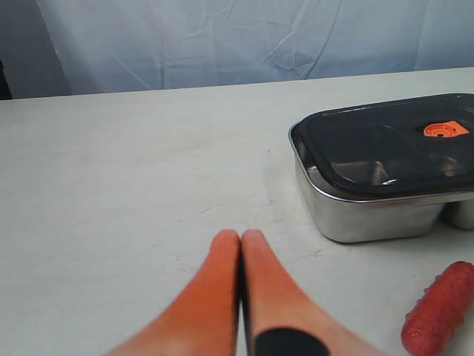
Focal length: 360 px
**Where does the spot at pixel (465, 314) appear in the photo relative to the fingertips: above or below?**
In the photo, the spot at pixel (465, 314) is below the fingertips.

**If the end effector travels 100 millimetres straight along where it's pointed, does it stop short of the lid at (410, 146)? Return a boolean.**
True

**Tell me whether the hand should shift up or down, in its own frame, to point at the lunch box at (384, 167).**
To aim directly at the lunch box at (384, 167), the end effector must shift, in its own frame, down.

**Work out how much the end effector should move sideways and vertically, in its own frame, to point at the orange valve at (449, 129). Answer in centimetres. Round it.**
Shift 20 centimetres right and 2 centimetres down.

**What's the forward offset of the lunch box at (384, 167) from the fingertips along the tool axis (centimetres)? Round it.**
Roughly 19 centimetres ahead of the tips.

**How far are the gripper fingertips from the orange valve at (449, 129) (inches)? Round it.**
The gap is 12 inches.

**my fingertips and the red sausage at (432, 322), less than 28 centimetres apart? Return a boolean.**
True

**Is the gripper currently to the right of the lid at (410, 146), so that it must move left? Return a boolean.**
False

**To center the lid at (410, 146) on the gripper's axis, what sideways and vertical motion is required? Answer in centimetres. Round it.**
The alignment correction needed for the lid at (410, 146) in the gripper frame is 16 centimetres right and 3 centimetres down.

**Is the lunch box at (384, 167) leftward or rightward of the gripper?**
For the lunch box at (384, 167), it's right.

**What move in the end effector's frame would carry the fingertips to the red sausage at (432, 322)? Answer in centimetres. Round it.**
Move 13 centimetres right, 12 centimetres down and 9 centimetres forward.

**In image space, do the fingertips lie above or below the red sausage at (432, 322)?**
The fingertips appear above the red sausage at (432, 322) in the shot.

